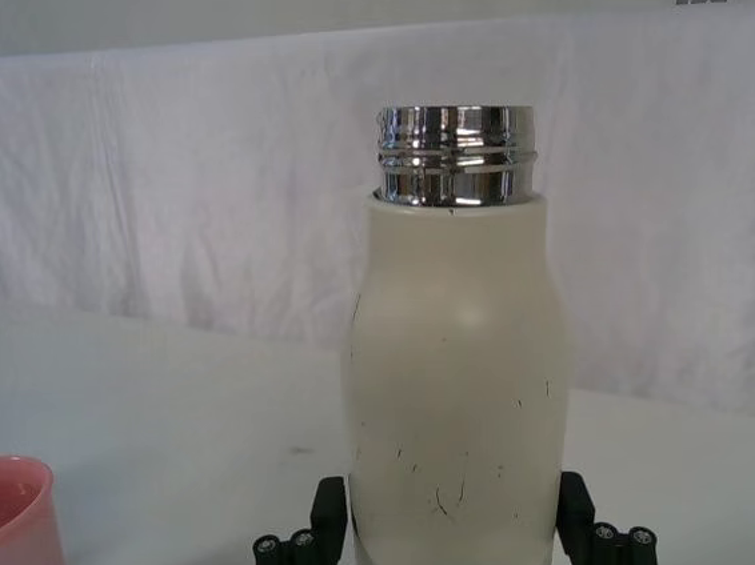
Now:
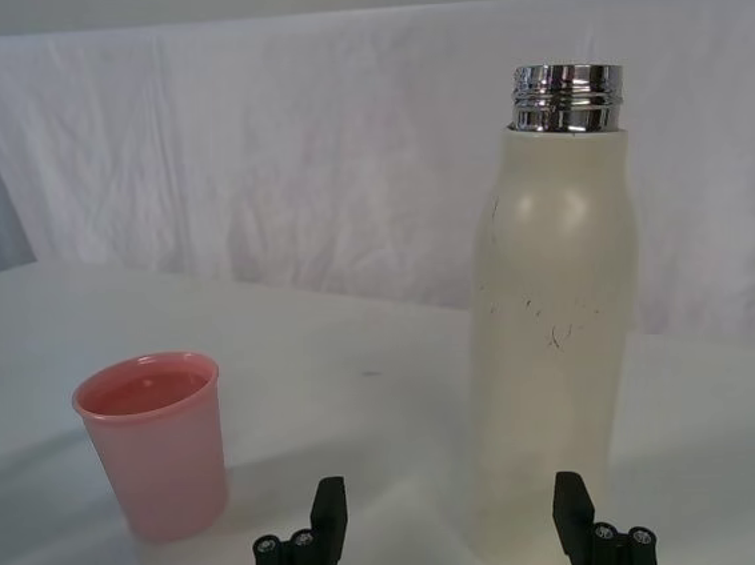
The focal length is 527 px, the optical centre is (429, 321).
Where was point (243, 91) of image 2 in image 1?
[193, 120]
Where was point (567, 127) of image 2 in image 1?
[453, 198]
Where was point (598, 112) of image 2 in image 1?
[497, 176]
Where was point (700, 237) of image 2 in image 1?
[691, 288]
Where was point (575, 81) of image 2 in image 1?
[460, 131]
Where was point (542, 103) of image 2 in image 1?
[415, 162]
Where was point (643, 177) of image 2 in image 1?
[625, 220]
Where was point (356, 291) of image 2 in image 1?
[315, 337]
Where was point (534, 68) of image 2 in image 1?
[401, 111]
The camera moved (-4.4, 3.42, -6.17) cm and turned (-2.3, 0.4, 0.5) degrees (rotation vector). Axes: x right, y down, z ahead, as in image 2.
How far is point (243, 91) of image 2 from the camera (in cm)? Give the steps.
Same point in image 1: (193, 120)
Lens distortion: small
Without the rotation = (193, 120) rotated by (2.3, -0.4, -0.5) degrees = (183, 97)
Shift in x = 183 - 243 = -60 px
Pixels from centre = 183 - 429 = -246 px
Depth = (focal length * move right - pixels from centre * move ahead) / shift = (527 * (-4.4) - (-246) * (-6.17)) / (-60) = (-2318.8 - 1517.82) / (-60) = -3836.62 / (-60) = 63.9 cm
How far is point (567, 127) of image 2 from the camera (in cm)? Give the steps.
Same point in image 1: (453, 198)
Lens distortion: small
Without the rotation = (453, 198) rotated by (2.3, -0.4, -0.5) degrees = (448, 175)
Shift in x = 448 - 567 = -119 px
Pixels from centre = 448 - 429 = 19 px
Depth = (focal length * move right - pixels from centre * move ahead) / shift = (527 * (-4.4) - 19 * (-6.17)) / (-119) = (-2318.8 - (-117.23)) / (-119) = -2201.57 / (-119) = 18.5 cm
